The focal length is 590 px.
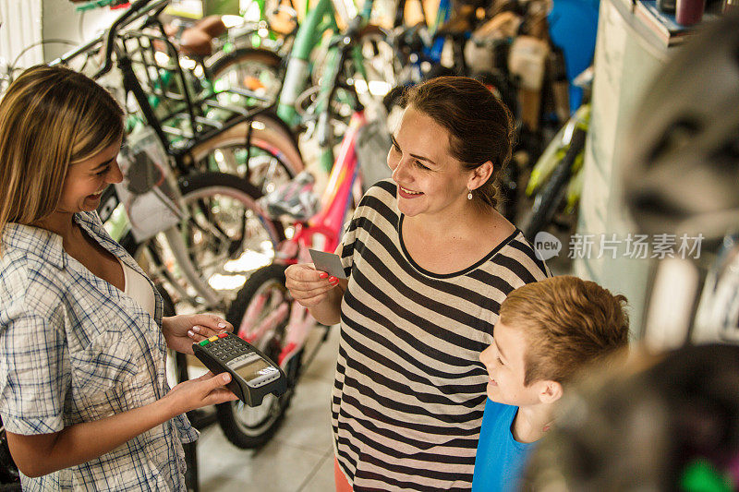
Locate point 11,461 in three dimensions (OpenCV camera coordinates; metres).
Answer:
(-1.06, 0.64, 1.76)

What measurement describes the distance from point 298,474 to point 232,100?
2.36 metres

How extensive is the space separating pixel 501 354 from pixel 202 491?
1981 mm

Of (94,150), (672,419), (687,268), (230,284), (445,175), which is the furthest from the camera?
(230,284)

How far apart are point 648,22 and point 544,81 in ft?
8.99

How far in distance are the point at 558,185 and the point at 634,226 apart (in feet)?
10.1

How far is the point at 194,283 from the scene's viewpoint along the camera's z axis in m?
2.52

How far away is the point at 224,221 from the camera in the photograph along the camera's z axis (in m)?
2.94

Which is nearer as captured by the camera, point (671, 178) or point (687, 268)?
point (671, 178)

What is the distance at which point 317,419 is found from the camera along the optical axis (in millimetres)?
2928

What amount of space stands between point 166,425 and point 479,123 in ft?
3.16

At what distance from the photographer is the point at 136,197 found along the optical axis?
6.70 ft

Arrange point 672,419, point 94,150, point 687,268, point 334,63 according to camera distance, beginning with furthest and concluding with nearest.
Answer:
point 334,63 > point 94,150 > point 687,268 > point 672,419

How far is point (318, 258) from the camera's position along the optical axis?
54.2 inches

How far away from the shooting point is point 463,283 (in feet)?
4.15

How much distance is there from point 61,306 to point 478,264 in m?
0.81

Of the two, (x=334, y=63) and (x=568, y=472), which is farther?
(x=334, y=63)

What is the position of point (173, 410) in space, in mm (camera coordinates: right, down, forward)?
(-386, 323, 1163)

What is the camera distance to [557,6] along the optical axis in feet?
13.6

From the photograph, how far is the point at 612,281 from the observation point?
2186 mm

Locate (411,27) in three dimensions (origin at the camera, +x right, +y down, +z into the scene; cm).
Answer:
(31, -164, 443)

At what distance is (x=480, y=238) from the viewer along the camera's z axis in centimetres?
129
